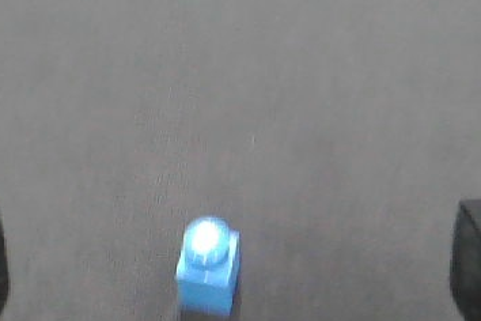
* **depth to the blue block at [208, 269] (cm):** 39.0
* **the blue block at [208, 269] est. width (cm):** 3.6
